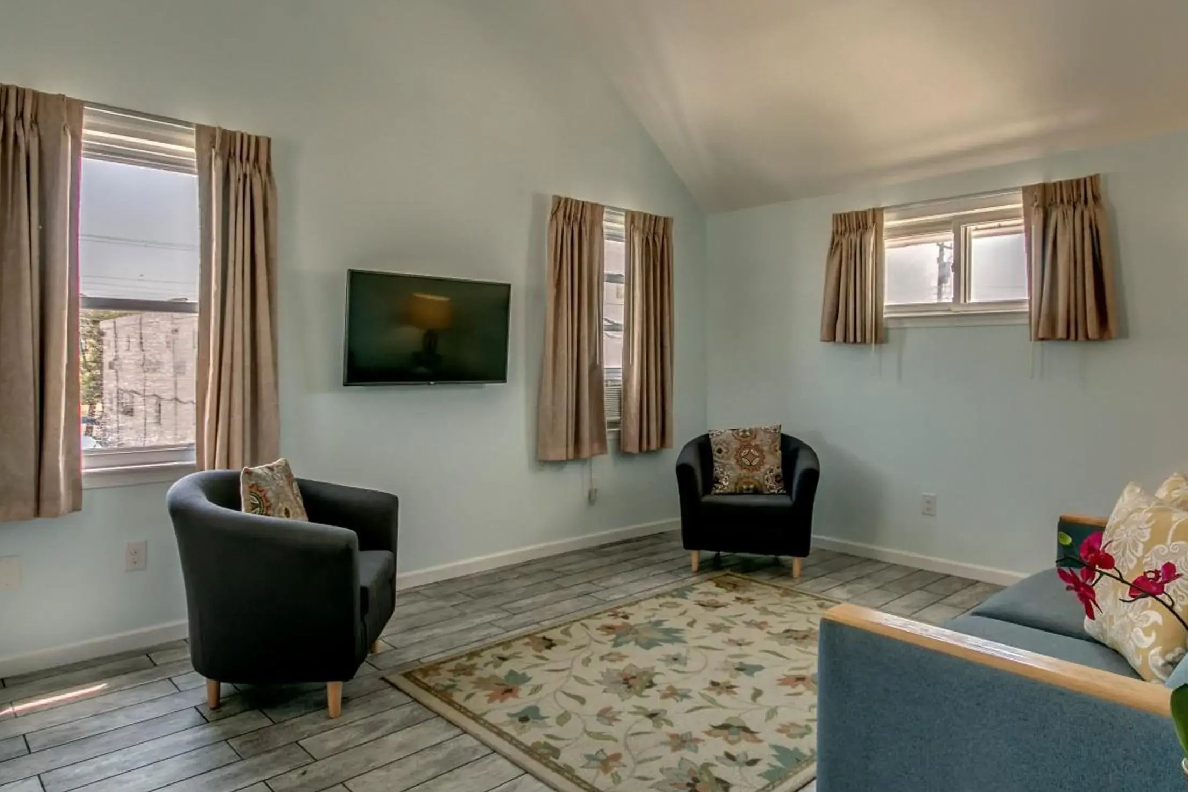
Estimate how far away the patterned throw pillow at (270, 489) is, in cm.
296.7
